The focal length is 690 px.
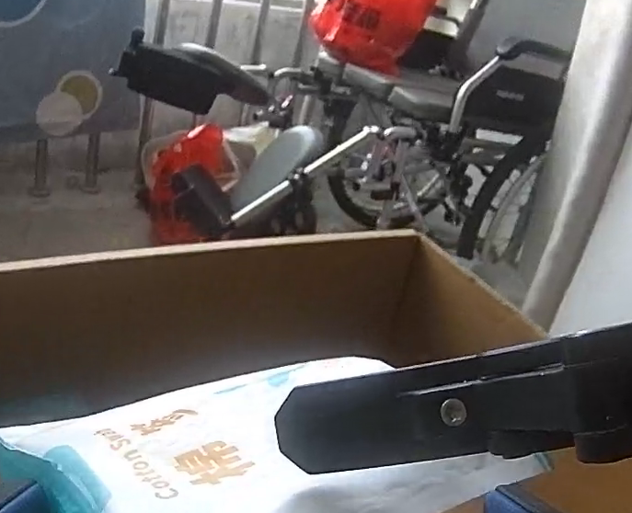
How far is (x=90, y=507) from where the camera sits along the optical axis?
135 mm

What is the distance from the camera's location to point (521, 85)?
1.324 m

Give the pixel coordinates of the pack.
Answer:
[230, 485]

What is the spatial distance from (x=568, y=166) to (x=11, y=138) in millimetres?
1288

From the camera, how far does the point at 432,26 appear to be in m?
1.755

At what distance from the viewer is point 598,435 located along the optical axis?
10.9cm

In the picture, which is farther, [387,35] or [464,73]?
[464,73]

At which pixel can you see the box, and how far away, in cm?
[156,283], 39.8 cm

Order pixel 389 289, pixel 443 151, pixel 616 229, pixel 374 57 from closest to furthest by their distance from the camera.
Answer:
1. pixel 389 289
2. pixel 616 229
3. pixel 443 151
4. pixel 374 57

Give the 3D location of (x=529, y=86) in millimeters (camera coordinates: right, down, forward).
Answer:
(432, -348, 1329)

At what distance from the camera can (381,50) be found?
4.780 ft

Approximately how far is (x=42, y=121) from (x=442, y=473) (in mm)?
1673

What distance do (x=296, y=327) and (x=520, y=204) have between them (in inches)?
41.61

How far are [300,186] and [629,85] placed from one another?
59.8 centimetres

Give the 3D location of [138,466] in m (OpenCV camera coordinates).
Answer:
(-0.040, 0.047, 0.148)

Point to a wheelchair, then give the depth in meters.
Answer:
(451,127), 1.285 meters

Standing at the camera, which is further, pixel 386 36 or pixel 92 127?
pixel 92 127

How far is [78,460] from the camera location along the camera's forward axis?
5.76 inches

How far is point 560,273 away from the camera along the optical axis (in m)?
1.231

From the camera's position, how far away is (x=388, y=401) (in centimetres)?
13.5
